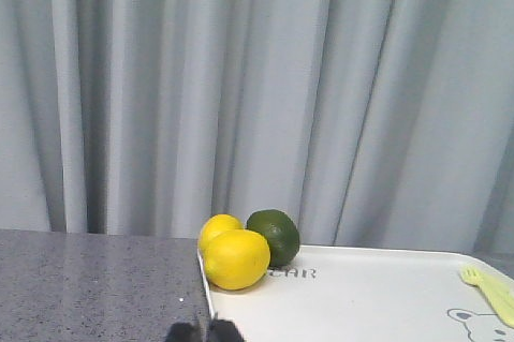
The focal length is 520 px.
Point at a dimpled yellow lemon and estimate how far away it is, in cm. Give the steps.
Pixel: (237, 254)
Opposite edges: (204, 259), (269, 259)
Apparent size = 269 - 204 = 65 px
Real size ~ 7.2 cm
Depth = focal length * real size / apparent size = 520 * 7.2 / 65 = 57.6 cm
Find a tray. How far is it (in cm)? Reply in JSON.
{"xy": [354, 302], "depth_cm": 56.5}
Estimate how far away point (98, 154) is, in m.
0.736
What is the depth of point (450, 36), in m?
0.727
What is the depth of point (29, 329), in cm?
47.2
